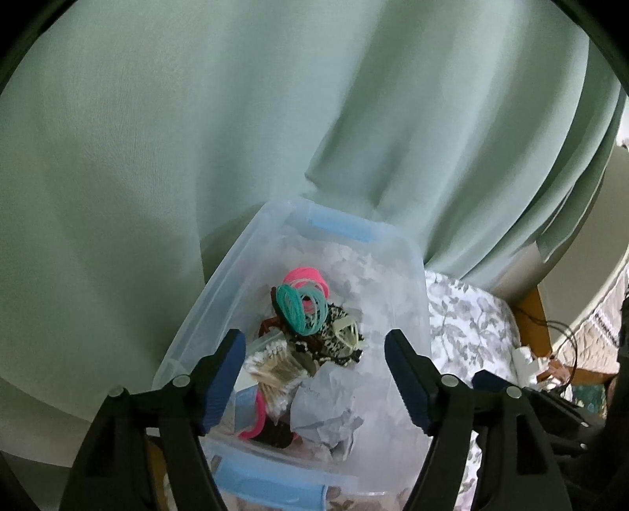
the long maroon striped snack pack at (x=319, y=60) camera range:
not found
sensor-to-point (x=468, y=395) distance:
2.4 inches
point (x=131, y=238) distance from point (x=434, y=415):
10.4 inches
